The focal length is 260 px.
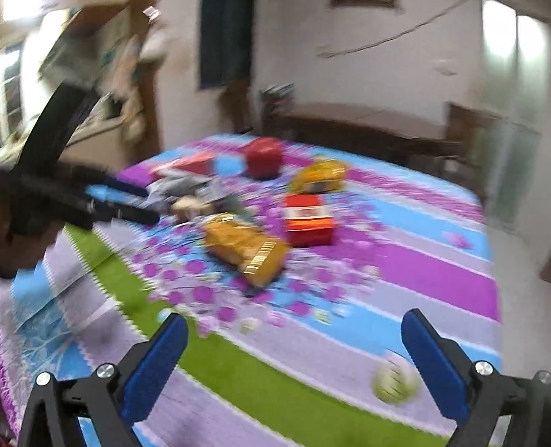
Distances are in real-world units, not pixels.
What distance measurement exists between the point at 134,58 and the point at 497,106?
2666 millimetres

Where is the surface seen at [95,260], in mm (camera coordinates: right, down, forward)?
(-243, 43, 286)

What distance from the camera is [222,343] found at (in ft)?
0.65

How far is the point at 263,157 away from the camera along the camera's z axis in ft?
1.52

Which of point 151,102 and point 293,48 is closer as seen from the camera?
point 151,102

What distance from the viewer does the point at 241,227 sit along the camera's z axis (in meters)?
0.29

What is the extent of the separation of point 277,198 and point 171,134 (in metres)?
1.53

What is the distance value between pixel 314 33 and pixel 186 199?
2399 millimetres

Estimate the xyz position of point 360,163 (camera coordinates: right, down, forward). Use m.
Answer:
(0.197, -0.143, 0.577)

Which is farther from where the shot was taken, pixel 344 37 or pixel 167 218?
pixel 344 37

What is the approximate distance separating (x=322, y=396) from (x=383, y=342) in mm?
73

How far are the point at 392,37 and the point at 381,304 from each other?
230.8 centimetres

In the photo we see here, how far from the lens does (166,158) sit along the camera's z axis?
0.64m

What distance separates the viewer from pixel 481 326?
0.19 metres

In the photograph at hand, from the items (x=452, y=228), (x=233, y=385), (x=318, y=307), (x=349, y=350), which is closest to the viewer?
(x=233, y=385)

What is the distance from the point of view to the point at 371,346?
0.19m

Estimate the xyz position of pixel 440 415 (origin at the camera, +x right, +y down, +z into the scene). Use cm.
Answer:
(12.1, 14.2, 12.4)

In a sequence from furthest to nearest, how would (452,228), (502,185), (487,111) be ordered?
(502,185)
(487,111)
(452,228)

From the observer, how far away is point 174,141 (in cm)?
167.3

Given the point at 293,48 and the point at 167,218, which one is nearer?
the point at 167,218

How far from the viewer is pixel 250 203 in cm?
40.6

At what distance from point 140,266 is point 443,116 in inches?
89.22

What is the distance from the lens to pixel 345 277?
26.2 centimetres
